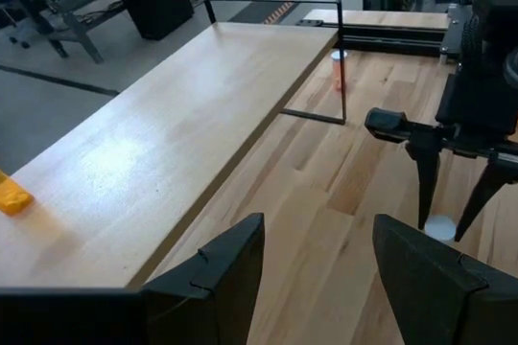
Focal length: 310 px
> After rotating this photo by 180 degrees, is the orange medicine bottle at (10, 197) to the left or right of the white cap at (440, 228)?
A. right
B. left
A. right
> If a robot asked for the item further left, in the camera's view, chose wrongly, which did it take, the orange medicine bottle at (10, 197) or the white cap at (440, 228)?
A. the orange medicine bottle
B. the white cap
B. the white cap
